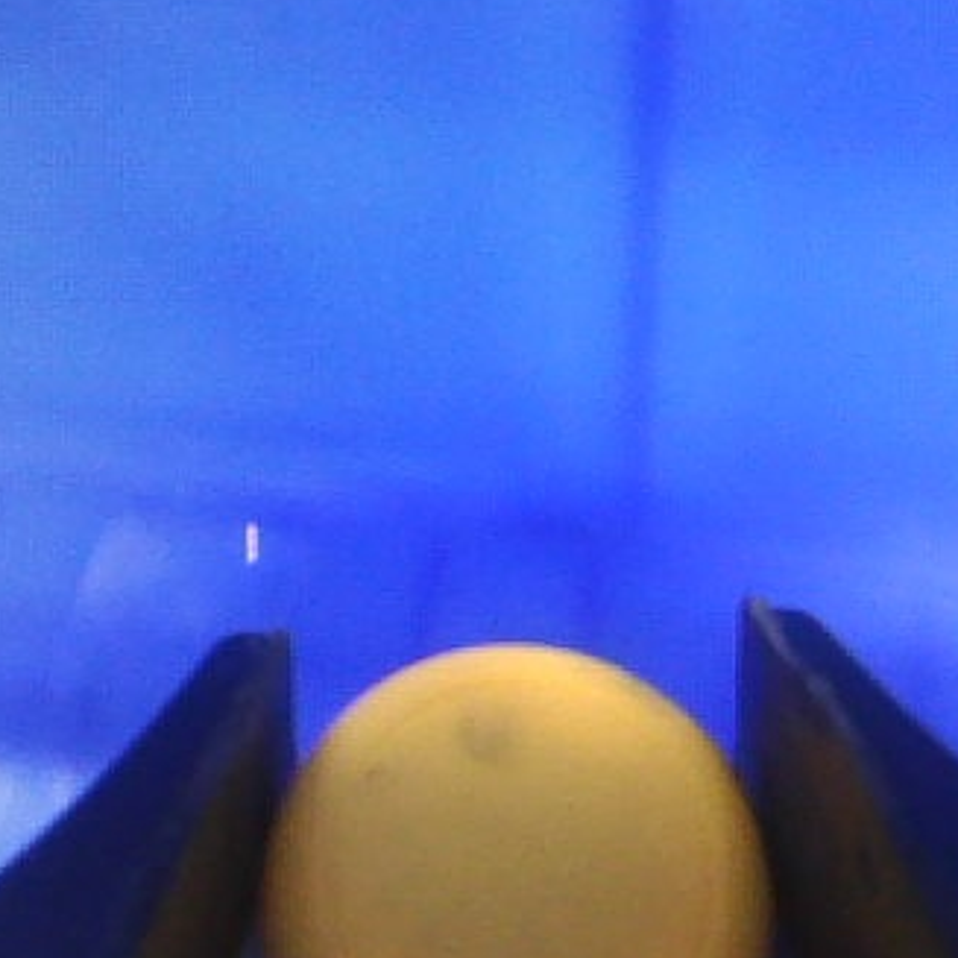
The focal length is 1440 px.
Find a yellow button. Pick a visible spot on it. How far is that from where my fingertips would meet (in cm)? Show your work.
Where the fingertips would meet: pixel (526, 737), depth ≈ 11.7 cm
Yellow button: pixel (514, 880), depth ≈ 9.5 cm
Forward = object depth − fingertip depth = 9.5 − 11.7 = -2.2 cm
Right of the fingertips ≈ -0.1 cm
Down from the fingertips ≈ 0.3 cm
Total distance = √(forward² + right² + down²) = √((-2.2)² + (-0.1)² + 0.3²) = 2.2 cm
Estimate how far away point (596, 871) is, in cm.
9.6
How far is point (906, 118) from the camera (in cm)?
12.2
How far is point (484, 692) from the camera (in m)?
0.105
